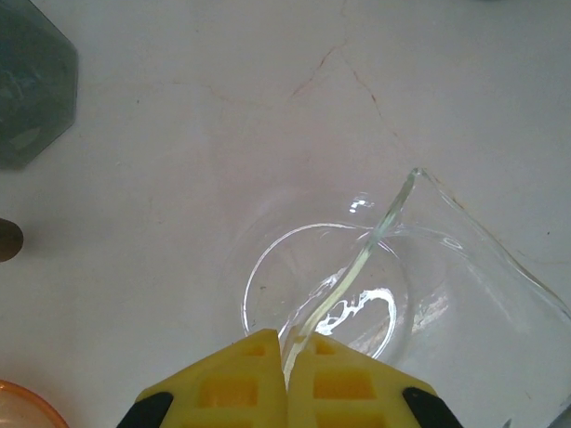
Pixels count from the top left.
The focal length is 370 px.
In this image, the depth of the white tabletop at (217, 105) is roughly 7.6 inches.
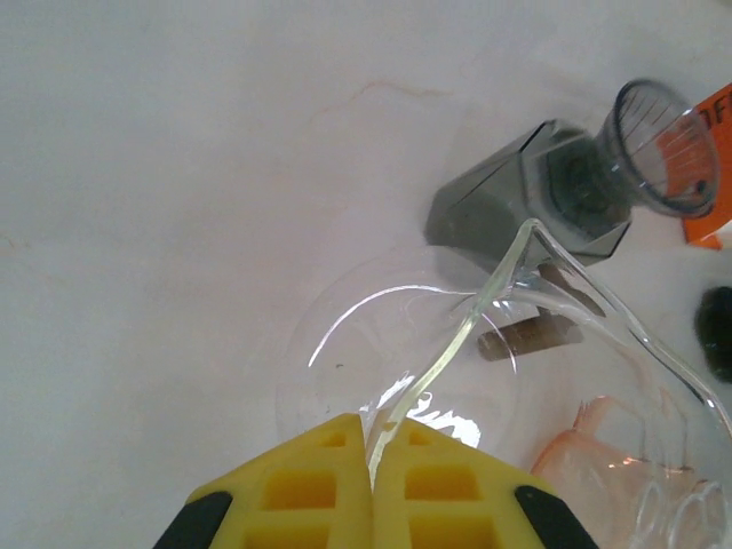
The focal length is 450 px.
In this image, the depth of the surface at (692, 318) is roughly 16.2 inches.
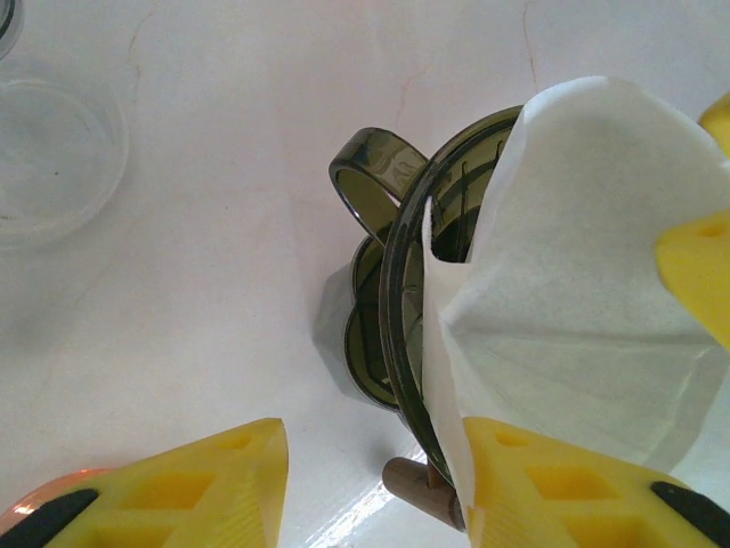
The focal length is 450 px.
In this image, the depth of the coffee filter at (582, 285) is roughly 5.4 inches.
